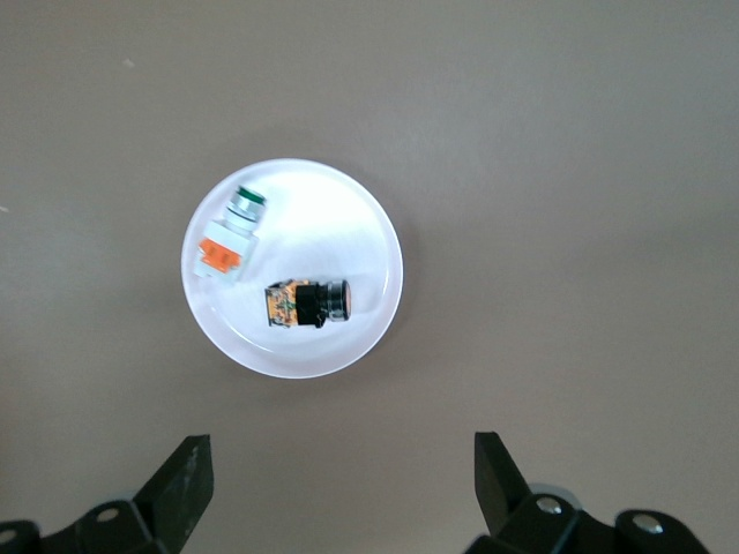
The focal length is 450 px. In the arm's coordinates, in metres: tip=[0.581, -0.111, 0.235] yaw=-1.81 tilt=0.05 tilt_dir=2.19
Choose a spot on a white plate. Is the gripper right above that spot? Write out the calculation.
White plate: at (325, 231)
Where the gripper would land: (365, 307)
Offset right in the picture ≈ -0.034 m
Offset up in the picture ≈ 0.067 m
Picture right, in the arm's axes = (cos(yaw), sin(yaw)) = (cos(-1.81), sin(-1.81)) = (-0.237, -0.972)
Picture up, in the arm's axes = (-sin(yaw), cos(yaw)) = (0.972, -0.237)
Move = offset right * picture right + offset up * picture up = -0.034 * (-0.237, -0.972) + 0.067 * (0.972, -0.237) = (0.073, 0.017) m
Target = tip + move = (0.581, -0.111) + (0.073, 0.017) = (0.654, -0.094) m
Length of the move = sqrt(0.073^2 + 0.017^2) = 0.075 m
Lined up (within 0.02 m)? 0.075 >= 0.02, so no
